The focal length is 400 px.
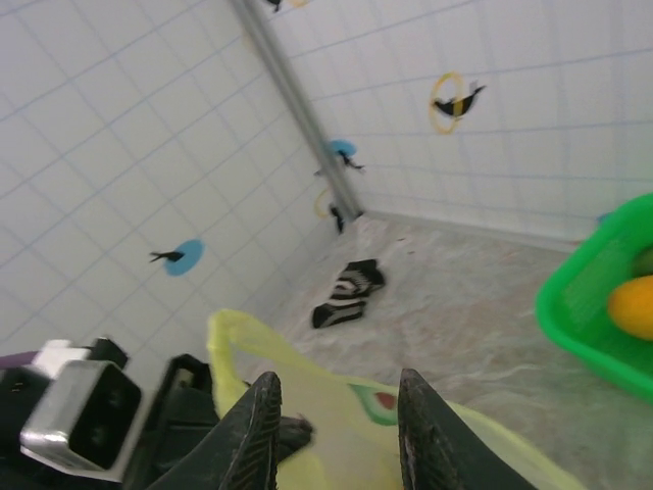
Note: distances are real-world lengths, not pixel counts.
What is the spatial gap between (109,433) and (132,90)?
1.987 ft

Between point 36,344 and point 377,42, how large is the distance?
71.1cm

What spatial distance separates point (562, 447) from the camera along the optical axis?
16.67 inches

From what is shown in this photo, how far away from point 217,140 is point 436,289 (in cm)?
48.2

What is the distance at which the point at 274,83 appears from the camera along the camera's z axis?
80.3 centimetres

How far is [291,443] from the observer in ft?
0.675

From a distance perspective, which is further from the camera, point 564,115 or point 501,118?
point 501,118

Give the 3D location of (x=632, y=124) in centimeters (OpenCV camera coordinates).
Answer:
(35.4, -14.3, 46.3)

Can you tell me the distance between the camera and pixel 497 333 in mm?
559

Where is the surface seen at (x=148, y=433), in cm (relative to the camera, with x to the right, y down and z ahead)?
(-10.4, 10.7, 22.6)

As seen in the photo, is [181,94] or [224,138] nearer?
[181,94]

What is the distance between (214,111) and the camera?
737mm

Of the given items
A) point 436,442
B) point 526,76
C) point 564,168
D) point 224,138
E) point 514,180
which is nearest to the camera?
point 436,442

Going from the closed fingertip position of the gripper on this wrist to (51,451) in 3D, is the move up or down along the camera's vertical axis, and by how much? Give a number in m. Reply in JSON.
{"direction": "down", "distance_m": 0.055}

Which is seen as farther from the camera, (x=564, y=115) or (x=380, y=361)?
(x=380, y=361)

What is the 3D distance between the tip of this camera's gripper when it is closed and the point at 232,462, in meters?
0.042

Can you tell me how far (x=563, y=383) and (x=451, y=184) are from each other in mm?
383

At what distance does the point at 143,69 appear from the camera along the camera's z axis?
0.648 meters

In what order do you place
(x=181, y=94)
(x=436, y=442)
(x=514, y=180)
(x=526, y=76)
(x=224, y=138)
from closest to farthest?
(x=436, y=442), (x=526, y=76), (x=514, y=180), (x=181, y=94), (x=224, y=138)

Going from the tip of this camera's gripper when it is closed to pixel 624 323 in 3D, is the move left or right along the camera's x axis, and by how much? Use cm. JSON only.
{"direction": "right", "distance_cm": 32.8}

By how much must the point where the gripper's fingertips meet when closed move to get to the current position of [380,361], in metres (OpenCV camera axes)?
(0.074, 0.144, 0.519)

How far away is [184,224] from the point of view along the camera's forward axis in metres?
0.739

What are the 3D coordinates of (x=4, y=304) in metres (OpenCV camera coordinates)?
(-0.482, 0.087, 0.583)

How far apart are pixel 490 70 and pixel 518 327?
351 mm

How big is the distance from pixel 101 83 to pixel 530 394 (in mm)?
748

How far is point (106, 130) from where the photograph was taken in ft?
2.065

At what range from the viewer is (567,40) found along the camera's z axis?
44.7cm
